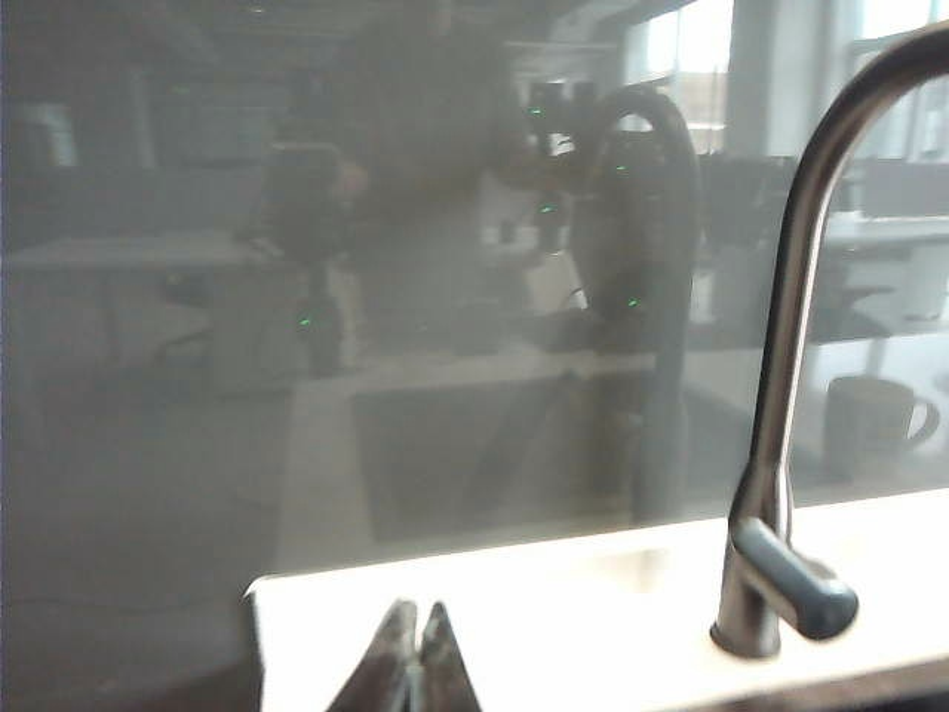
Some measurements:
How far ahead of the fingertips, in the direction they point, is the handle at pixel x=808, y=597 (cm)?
20.9 cm from the fingertips.
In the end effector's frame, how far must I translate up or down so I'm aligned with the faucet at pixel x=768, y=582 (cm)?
The gripper should go 24.2 cm down.
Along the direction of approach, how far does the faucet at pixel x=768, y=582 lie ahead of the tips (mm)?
About 233 mm, forward only.
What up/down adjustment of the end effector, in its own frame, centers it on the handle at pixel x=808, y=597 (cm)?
Shift 22.8 cm down.
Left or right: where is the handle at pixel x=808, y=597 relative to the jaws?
Looks like right.
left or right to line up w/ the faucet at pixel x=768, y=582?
Right for the faucet at pixel x=768, y=582.
